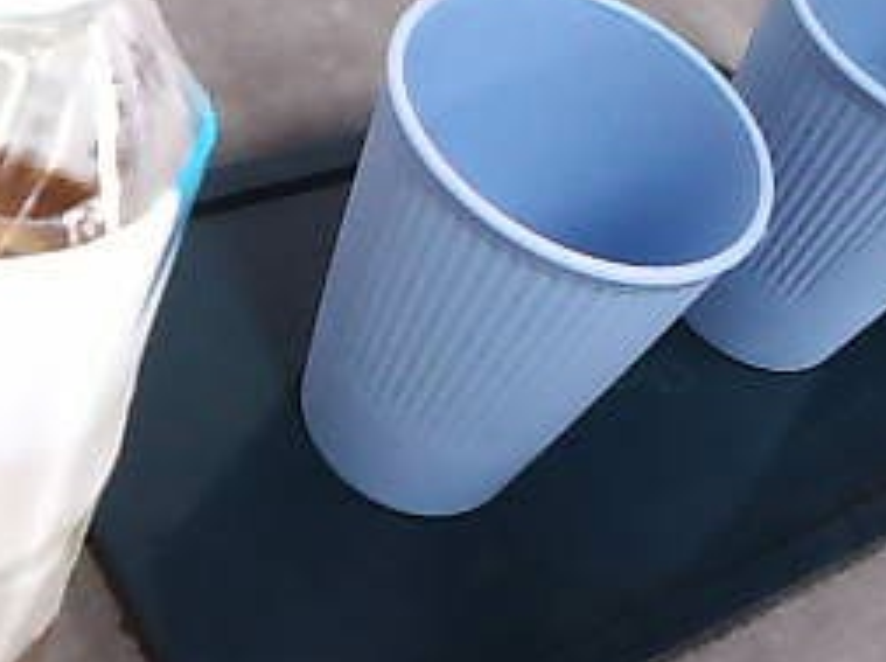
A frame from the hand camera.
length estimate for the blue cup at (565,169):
4.7 inches
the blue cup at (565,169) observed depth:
14.5 inches
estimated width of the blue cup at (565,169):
2.8 inches
